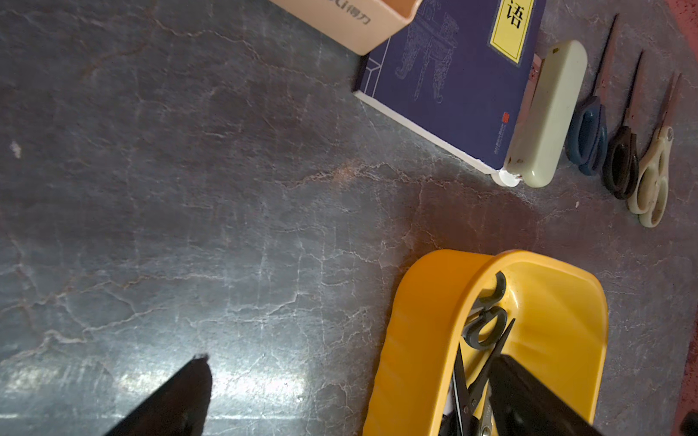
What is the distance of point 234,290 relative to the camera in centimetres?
15.6

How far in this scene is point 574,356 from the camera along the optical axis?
22.9 centimetres

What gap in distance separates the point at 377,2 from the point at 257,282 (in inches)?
5.61

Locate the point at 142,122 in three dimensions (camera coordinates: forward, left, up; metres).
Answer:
(0.131, 0.094, 0.041)

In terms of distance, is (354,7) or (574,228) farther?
(574,228)

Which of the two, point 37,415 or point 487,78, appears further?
point 487,78

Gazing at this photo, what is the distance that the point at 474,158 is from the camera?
212 millimetres

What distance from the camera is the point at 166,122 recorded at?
135 millimetres

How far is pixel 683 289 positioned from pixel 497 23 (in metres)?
0.569

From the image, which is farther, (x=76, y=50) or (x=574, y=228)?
(x=574, y=228)

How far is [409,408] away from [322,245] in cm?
9.5

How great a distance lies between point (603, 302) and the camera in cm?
20.7

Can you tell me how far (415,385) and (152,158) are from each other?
169mm

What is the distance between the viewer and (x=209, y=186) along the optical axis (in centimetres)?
14.6

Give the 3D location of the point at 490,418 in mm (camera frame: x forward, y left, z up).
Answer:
(246, -117, -155)

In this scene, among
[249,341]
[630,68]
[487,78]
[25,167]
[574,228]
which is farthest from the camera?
[630,68]

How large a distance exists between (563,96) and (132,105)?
271 millimetres

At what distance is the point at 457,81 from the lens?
0.200m

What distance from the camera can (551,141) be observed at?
0.211m

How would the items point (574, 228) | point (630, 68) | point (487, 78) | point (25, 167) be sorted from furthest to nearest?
point (630, 68) > point (574, 228) > point (487, 78) > point (25, 167)

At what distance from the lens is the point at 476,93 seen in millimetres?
207

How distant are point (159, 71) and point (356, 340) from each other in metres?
0.178

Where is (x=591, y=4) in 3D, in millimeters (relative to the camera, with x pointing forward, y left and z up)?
(286, -246, 204)
